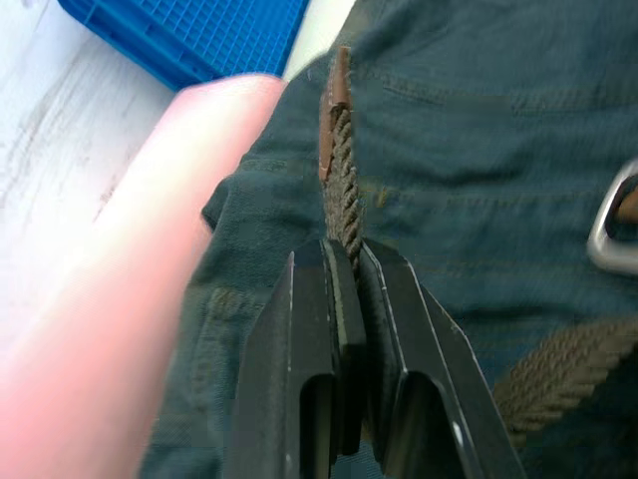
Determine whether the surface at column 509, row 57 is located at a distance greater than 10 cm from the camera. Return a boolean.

true

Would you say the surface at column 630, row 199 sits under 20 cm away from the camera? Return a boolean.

true

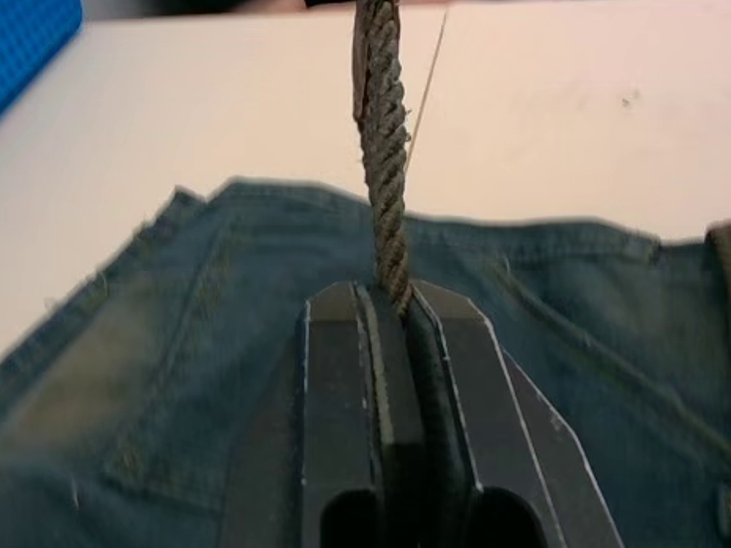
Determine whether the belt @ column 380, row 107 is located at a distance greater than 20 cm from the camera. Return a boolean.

false

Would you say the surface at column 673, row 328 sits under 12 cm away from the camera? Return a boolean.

false

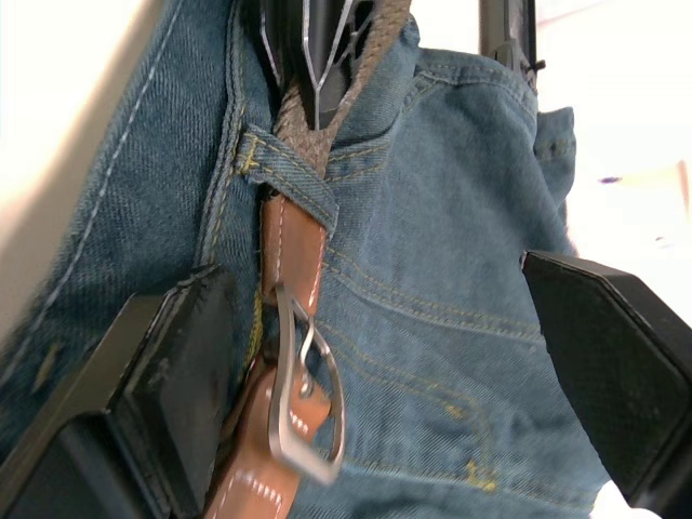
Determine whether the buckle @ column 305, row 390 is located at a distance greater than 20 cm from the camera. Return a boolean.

false

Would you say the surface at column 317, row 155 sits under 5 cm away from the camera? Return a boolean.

false

